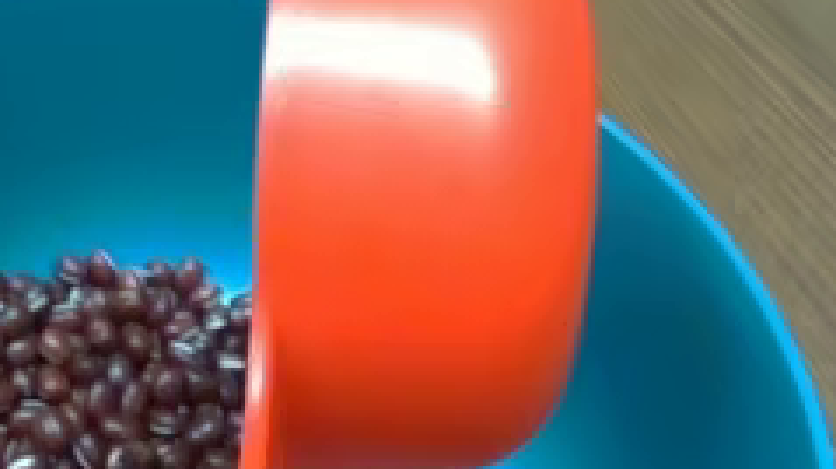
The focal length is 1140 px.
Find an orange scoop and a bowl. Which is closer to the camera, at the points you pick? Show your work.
Orange scoop: at (431, 54), depth ≈ 9.6 cm
Bowl: at (12, 127), depth ≈ 21.1 cm
Depths: 9.6 < 21.1
Answer: orange scoop
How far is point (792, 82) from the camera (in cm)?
41.1
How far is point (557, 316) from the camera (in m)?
0.099
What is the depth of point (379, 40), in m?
0.096
